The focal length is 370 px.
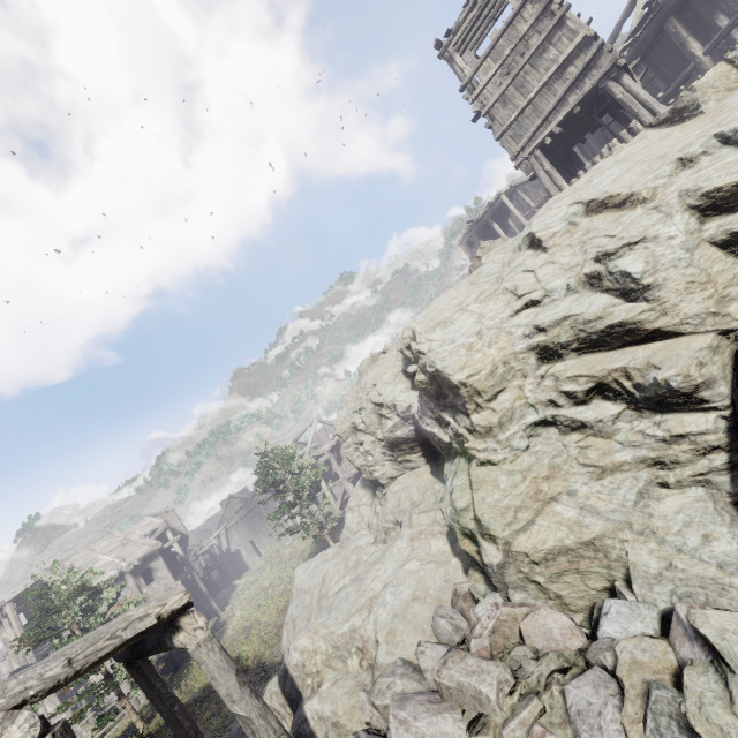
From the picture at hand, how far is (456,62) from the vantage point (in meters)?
14.1

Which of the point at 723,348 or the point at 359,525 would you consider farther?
the point at 359,525

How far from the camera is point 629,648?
4.06 meters

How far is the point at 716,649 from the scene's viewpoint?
11.3ft

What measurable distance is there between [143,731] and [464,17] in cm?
3033

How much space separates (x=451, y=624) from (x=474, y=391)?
420cm

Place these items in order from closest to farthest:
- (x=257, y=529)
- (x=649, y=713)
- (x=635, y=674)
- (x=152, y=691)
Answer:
(x=649, y=713) → (x=635, y=674) → (x=152, y=691) → (x=257, y=529)

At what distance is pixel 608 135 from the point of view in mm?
19750

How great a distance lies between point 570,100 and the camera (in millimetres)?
12031

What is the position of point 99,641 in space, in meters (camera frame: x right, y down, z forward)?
(-3.98, 4.03, 5.45)

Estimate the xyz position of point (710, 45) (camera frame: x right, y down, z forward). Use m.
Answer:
(12.34, -11.68, 13.32)

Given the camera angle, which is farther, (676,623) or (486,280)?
(486,280)

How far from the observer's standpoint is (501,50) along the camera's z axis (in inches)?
508

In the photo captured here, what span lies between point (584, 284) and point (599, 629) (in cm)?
493

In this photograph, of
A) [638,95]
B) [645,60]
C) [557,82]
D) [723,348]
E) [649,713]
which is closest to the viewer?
[649,713]

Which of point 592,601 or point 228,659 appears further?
point 228,659

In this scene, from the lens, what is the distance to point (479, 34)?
15203mm

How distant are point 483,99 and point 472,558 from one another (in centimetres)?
1536

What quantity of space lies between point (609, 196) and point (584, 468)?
4.53 metres

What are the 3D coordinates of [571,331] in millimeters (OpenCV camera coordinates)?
(3286, -609, 5992)

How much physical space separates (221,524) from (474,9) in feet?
173

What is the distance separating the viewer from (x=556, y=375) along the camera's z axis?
6.20 metres

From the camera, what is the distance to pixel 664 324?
17.3 ft
